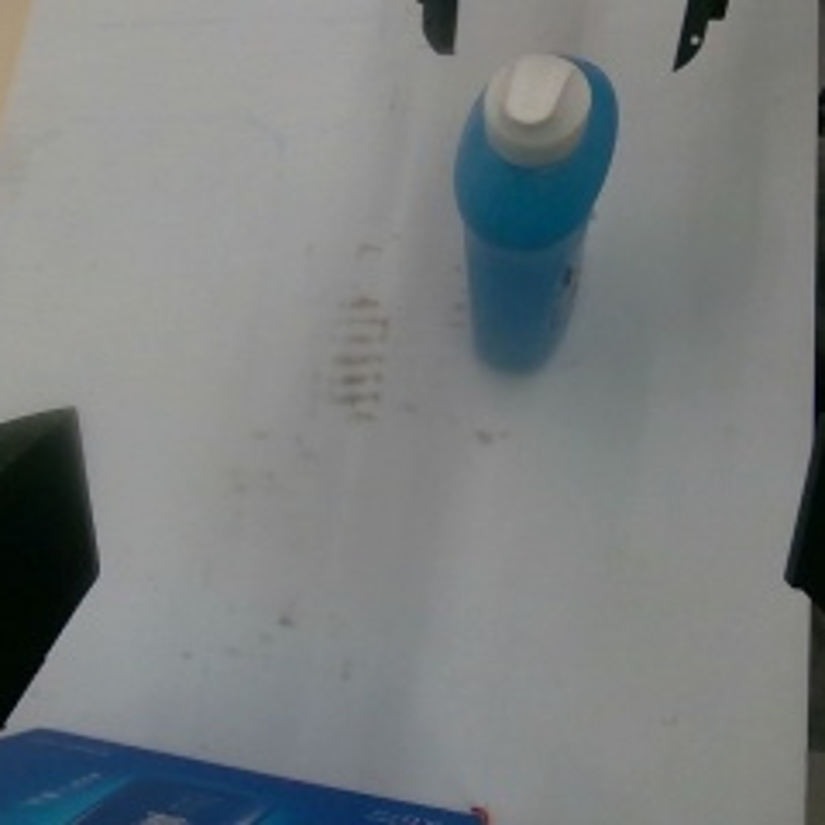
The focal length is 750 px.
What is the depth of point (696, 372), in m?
0.391
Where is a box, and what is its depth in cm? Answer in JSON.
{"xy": [53, 778], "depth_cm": 32.9}
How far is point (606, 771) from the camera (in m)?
0.357
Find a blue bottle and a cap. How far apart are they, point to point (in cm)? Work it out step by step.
Blue bottle: pixel (534, 159), depth ≈ 23.3 cm
Cap: pixel (537, 94), depth ≈ 22.1 cm
Gap across the image ≈ 1.6 cm
Depth gap = 23.3 - 22.1 = 1.2 cm
Straight-line distance = √(gap across the image² + depth gap²) = √(1.6² + 1.2²) = 2.0 cm
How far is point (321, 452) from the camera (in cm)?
41.6
